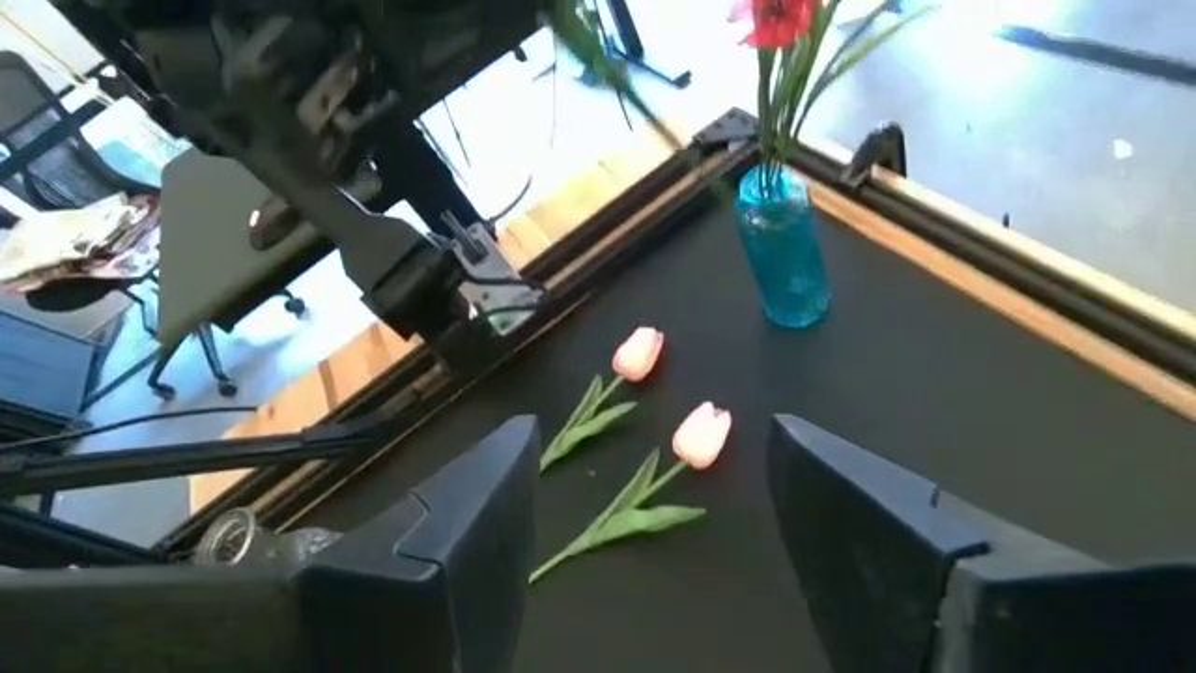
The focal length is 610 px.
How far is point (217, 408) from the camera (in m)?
2.065
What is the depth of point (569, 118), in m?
2.404
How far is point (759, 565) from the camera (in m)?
0.395
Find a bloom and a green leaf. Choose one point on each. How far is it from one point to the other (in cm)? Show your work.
Bloom: pixel (699, 438), depth ≈ 43.8 cm
Green leaf: pixel (632, 522), depth ≈ 43.1 cm
Offset across the image ≈ 7.6 cm
Depth offset = 43.8 − 43.1 = 0.7 cm
Straight-line distance = √(offset across the image² + depth offset²) = √(7.6² + 0.7²) = 7.6 cm
